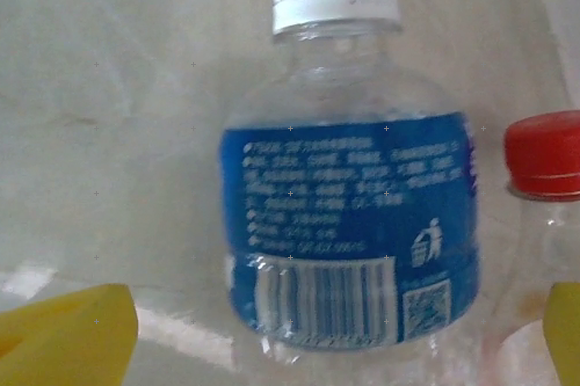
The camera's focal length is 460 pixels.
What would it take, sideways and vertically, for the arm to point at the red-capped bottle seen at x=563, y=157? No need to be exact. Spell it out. Right: two inches / up: one inch.
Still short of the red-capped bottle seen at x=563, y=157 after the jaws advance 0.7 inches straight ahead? Yes.
